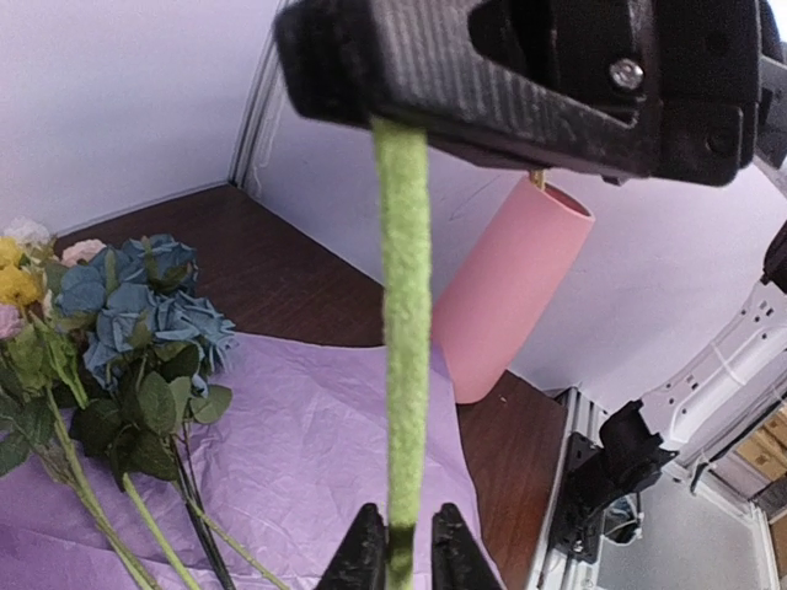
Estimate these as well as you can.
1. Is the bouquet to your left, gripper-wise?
yes
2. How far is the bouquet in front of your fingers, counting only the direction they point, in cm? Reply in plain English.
It's 17.2 centimetres.
